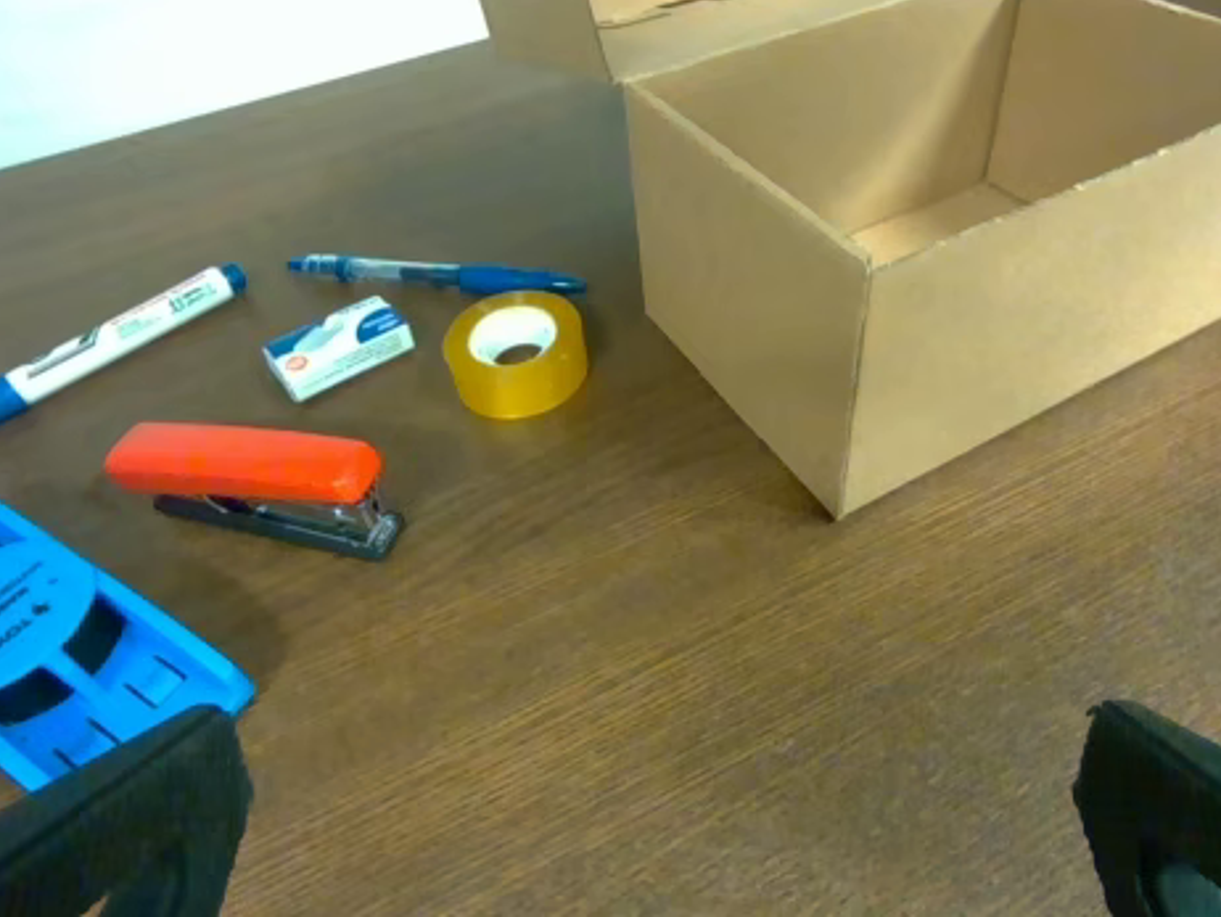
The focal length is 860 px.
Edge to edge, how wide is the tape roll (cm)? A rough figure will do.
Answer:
5 cm.
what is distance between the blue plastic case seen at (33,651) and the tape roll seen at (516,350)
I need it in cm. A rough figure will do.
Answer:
18 cm.
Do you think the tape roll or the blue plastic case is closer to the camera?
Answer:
The blue plastic case.
